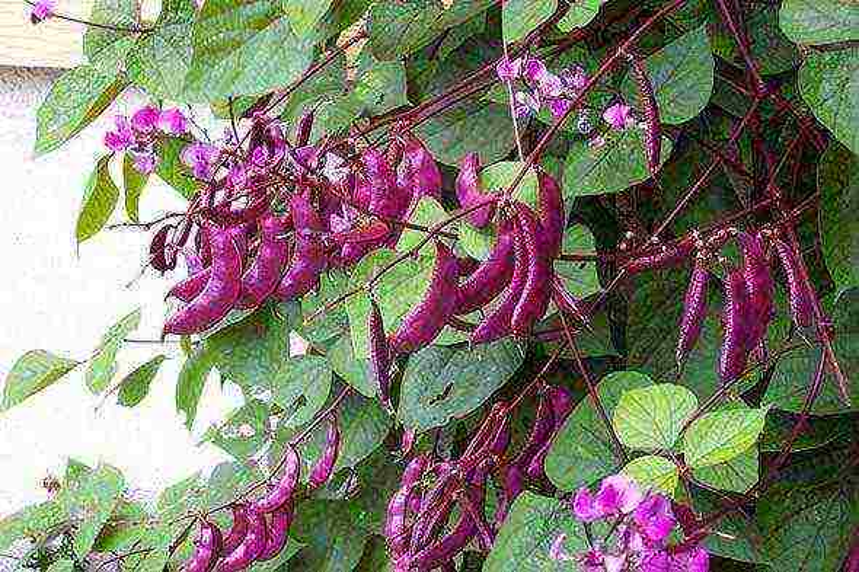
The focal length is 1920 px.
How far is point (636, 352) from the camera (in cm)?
140.9
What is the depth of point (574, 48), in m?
1.391
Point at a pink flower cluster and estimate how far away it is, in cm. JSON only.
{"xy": [144, 134], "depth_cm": 149.0}
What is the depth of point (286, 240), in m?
1.222
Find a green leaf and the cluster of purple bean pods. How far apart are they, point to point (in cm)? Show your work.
Green leaf: at (454, 382), depth ~ 143.4 cm
Cluster of purple bean pods: at (468, 488), depth ~ 131.4 cm
Offset across the image ~ 6.7 cm
Depth offset = 143.4 - 131.4 = 12.0 cm
Straight-line distance = sqrt(offset across the image**2 + depth offset**2) = sqrt(6.7**2 + 12.0**2) = 13.7 cm
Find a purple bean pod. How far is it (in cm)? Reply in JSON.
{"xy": [533, 275], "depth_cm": 111.3}
